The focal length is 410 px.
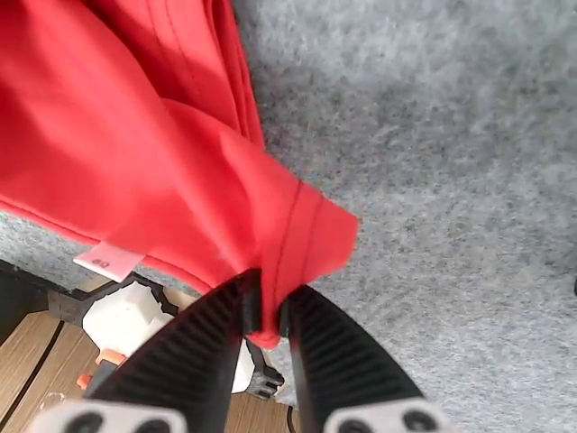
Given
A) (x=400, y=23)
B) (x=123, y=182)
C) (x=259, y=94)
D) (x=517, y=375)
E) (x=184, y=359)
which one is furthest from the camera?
(x=517, y=375)

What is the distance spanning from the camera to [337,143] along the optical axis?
149mm

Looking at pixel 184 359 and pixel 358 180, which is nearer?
pixel 184 359

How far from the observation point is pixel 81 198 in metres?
0.175

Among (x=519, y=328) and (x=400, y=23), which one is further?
(x=519, y=328)

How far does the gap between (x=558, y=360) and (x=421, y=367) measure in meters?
0.068

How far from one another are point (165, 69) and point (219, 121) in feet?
0.076

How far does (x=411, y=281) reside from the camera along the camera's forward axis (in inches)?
7.39

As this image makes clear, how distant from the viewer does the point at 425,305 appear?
0.195 metres

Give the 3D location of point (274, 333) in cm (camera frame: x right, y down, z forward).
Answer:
(-0.7, 3.7, 13.0)

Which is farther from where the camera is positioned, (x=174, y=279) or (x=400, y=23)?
(x=174, y=279)

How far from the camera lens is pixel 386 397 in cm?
8.2

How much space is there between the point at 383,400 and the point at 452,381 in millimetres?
177

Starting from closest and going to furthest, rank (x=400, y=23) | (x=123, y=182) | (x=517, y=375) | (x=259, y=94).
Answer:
(x=400, y=23) → (x=259, y=94) → (x=123, y=182) → (x=517, y=375)

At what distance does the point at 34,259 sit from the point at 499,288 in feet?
0.834

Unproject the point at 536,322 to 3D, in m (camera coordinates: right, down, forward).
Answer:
(0.110, 0.048, 0.187)

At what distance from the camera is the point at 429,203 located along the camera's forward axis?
15.7 centimetres

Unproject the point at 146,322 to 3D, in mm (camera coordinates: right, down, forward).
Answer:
(-86, 60, 234)

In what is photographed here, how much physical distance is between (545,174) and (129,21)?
0.144 meters

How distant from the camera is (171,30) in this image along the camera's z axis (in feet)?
0.400

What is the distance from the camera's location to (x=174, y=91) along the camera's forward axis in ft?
0.445

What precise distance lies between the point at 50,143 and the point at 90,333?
0.139 m

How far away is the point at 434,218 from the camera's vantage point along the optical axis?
0.530 feet
